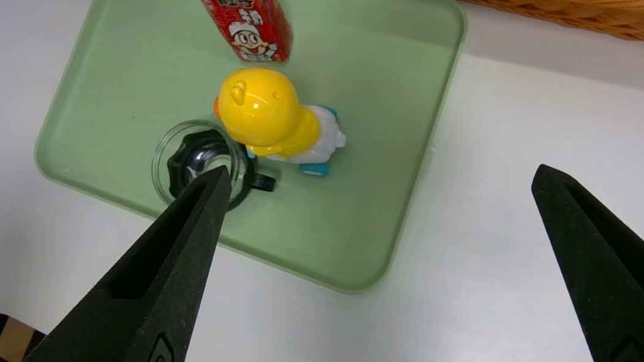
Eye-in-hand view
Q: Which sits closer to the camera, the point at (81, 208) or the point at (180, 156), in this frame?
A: The point at (180, 156)
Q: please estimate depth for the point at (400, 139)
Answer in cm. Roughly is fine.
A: 34 cm
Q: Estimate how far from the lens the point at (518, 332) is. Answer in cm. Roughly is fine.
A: 29 cm
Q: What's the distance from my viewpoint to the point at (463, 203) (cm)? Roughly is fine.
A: 32 cm
